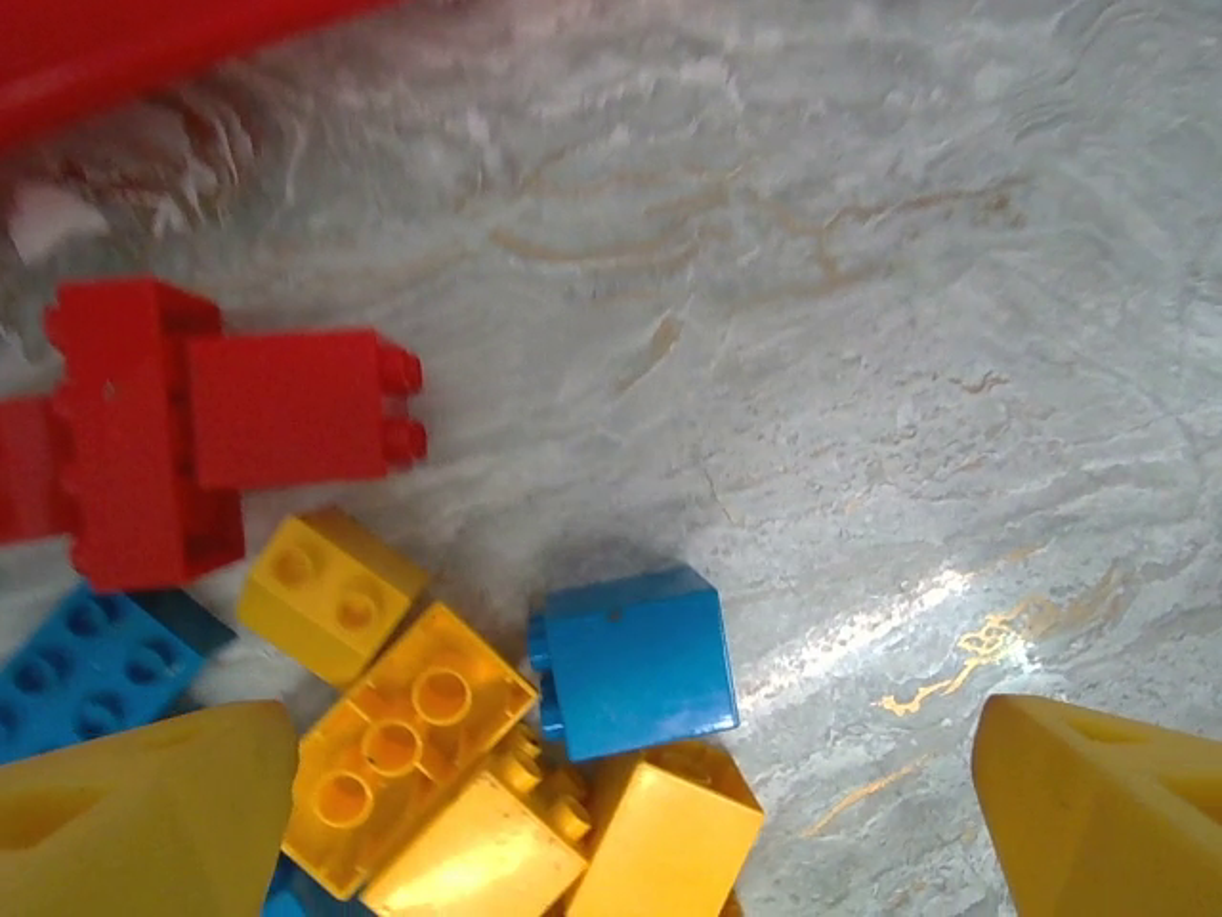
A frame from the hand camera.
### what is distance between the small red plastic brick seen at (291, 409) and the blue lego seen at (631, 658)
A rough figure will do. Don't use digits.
nine centimetres

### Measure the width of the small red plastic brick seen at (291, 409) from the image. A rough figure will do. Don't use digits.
three centimetres

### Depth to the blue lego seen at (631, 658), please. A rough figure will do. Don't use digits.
sixteen centimetres

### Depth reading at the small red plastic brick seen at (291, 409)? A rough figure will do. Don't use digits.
fifteen centimetres

